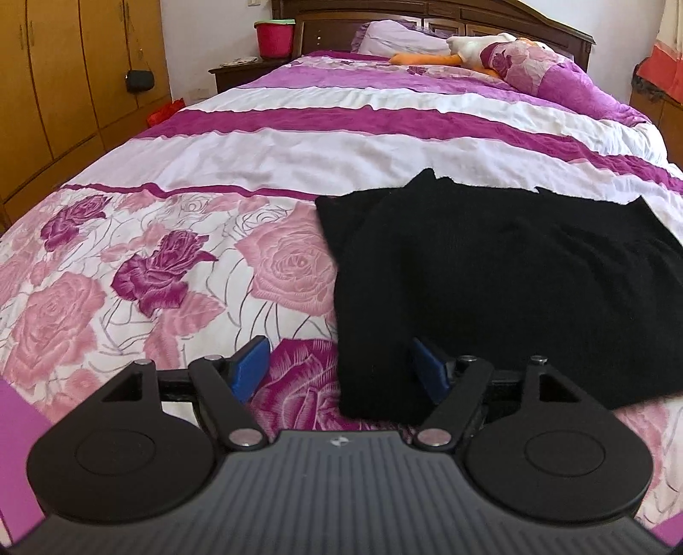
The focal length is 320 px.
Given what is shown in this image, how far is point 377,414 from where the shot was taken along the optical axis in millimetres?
139

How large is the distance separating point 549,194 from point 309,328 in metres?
0.302

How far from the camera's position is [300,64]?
1220mm

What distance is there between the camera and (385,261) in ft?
0.670

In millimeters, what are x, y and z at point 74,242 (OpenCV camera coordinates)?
(-287, -30, 259)

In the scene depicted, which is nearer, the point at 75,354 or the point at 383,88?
the point at 75,354

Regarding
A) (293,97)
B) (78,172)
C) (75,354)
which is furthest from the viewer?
(78,172)

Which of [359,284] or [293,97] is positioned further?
[293,97]

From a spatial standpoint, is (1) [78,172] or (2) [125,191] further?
(1) [78,172]

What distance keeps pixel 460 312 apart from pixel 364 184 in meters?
0.192

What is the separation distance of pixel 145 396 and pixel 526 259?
0.231 metres

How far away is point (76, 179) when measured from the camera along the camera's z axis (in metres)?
0.411

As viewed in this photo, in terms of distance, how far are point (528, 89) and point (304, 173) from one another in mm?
992

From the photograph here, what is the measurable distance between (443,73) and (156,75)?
200.2 cm

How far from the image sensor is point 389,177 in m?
0.330

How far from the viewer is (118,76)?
4.573 ft

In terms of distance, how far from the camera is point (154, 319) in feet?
0.623

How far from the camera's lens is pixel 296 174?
0.334 meters

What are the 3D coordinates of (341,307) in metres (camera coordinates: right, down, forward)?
(0.001, 0.021, 0.180)

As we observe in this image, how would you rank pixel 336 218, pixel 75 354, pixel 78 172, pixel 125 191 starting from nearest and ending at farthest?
pixel 75 354, pixel 336 218, pixel 125 191, pixel 78 172

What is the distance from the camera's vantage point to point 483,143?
1.283 feet

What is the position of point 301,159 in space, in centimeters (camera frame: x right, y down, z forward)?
(-4.5, -13.1, 35.9)

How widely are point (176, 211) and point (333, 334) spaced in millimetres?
219
